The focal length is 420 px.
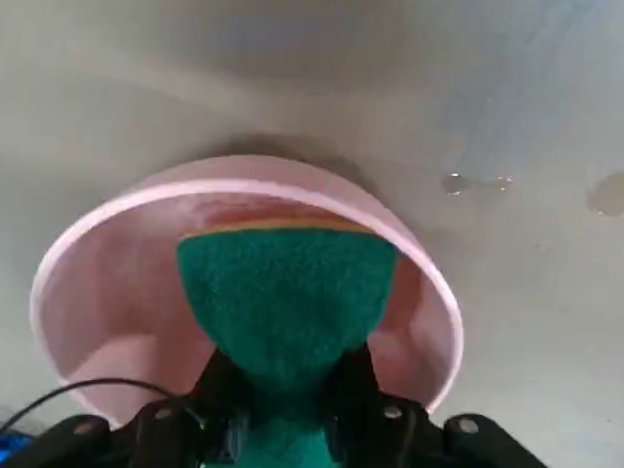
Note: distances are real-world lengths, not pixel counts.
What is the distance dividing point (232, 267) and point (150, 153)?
65mm

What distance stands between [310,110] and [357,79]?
0.019 m

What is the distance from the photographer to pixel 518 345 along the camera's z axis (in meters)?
0.203

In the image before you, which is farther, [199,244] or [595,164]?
[595,164]

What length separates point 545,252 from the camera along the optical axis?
6.74 inches

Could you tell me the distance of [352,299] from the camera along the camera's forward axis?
0.405 feet

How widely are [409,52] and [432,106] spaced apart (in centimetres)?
2.0

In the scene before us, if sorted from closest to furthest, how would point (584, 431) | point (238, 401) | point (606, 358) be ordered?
1. point (238, 401)
2. point (606, 358)
3. point (584, 431)

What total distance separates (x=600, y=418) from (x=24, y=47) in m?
0.321

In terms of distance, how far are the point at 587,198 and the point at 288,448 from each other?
139 mm

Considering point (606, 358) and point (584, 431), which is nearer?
point (606, 358)

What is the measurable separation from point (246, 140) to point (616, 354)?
0.668ft

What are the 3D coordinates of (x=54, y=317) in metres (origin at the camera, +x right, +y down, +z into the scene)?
(-0.082, 0.027, 0.134)

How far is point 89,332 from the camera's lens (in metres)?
0.151

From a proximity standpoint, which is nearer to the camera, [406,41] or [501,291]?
[406,41]

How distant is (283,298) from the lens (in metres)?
0.123

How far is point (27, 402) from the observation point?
260mm

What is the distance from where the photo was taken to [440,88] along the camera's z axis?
5.38 inches

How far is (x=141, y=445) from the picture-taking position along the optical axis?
0.290 feet

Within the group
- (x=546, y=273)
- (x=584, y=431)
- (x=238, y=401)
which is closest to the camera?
(x=238, y=401)

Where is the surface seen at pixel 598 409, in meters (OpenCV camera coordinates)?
(0.159, 0.097, 0.228)

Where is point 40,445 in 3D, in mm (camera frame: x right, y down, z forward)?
(-57, 44, 89)

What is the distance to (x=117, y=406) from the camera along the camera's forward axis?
0.150m
